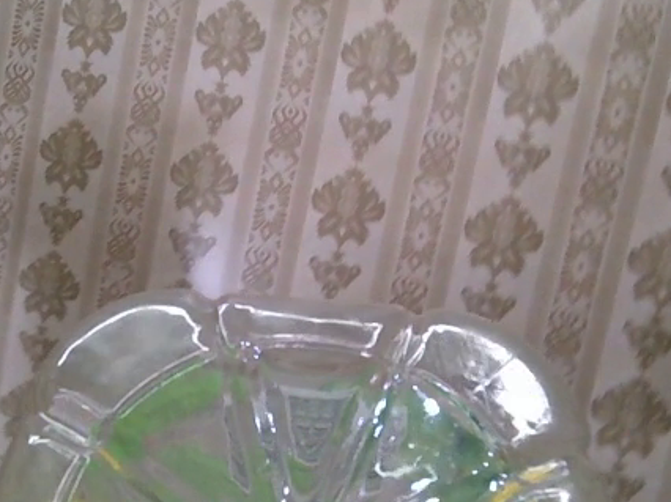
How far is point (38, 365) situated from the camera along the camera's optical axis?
60.2cm

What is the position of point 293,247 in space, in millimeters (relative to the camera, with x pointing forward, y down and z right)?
(582, -2, -40)

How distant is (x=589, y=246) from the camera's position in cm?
55.9

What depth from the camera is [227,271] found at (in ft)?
1.93

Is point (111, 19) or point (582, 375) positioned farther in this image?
point (111, 19)

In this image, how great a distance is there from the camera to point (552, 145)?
22.19 inches

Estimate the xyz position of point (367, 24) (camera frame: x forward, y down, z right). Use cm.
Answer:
(58.0, -20.5, 2.8)

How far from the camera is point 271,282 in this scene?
58.3cm

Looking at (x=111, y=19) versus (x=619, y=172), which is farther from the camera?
(x=111, y=19)

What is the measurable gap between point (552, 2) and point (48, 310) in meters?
0.56

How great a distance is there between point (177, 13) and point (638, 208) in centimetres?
45.7

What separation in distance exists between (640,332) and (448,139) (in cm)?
23.8

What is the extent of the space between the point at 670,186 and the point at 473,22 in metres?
0.22

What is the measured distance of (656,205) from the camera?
21.83 inches

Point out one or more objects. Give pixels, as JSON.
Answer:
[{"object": "clear ribbed plastic bottle", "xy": [292, 501]}]

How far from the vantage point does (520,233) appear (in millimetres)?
564

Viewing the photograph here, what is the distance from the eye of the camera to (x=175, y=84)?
594 mm
